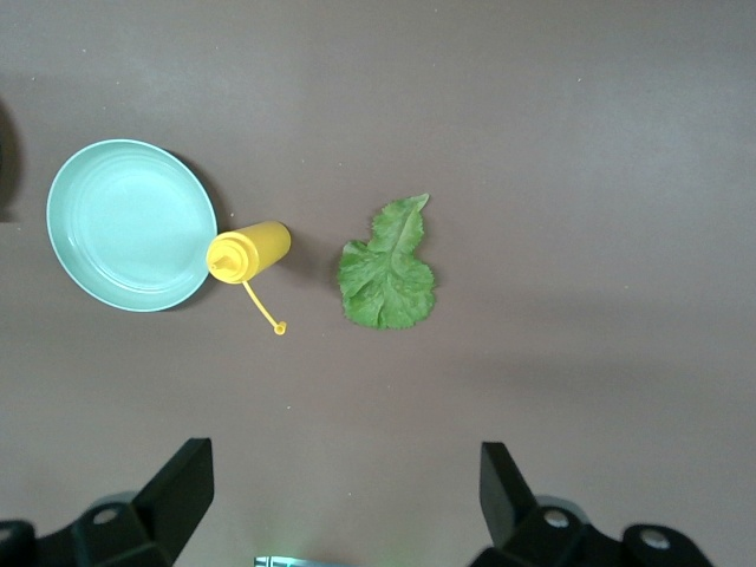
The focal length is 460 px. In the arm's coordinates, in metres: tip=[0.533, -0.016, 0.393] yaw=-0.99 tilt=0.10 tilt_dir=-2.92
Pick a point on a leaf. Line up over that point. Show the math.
Leaf: pixel (386, 284)
Where the gripper would land: (380, 267)
Offset right in the picture ≈ 0.008 m
Offset up in the picture ≈ -0.021 m
Picture right, in the arm's axes = (cos(yaw), sin(yaw)) = (cos(-0.99), sin(-0.99)) = (0.549, -0.836)
Picture up, in the arm's axes = (-sin(yaw), cos(yaw)) = (0.836, 0.549)
Move = offset right · picture right + offset up · picture up = 0.008 · (0.549, -0.836) + (-0.021) · (0.836, 0.549) = (-0.013, -0.018) m
Target = tip + move = (0.533, -0.016) + (-0.013, -0.018) = (0.520, -0.034) m
Distance to move = √((-0.013)² + (-0.018)²) = 0.022 m
Already lined up (within 0.02 m)? 0.022 ≥ 0.02, so no
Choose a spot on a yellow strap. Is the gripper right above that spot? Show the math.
Yellow strap: pixel (279, 327)
Where the gripper would land: (380, 267)
Offset right in the picture ≈ -0.092 m
Offset up in the picture ≈ -0.036 m
Picture right, in the arm's axes = (cos(yaw), sin(yaw)) = (cos(-0.99), sin(-0.99)) = (0.549, -0.836)
Picture up, in the arm's axes = (-sin(yaw), cos(yaw)) = (0.836, 0.549)
Move = offset right · picture right + offset up · picture up = -0.092 · (0.549, -0.836) + (-0.036) · (0.836, 0.549) = (-0.081, 0.057) m
Target = tip + move = (0.533, -0.016) + (-0.081, 0.057) = (0.452, 0.041) m
Distance to move = √((-0.081)² + 0.057²) = 0.099 m
Lined up (within 0.02 m)? 0.099 ≥ 0.02, so no
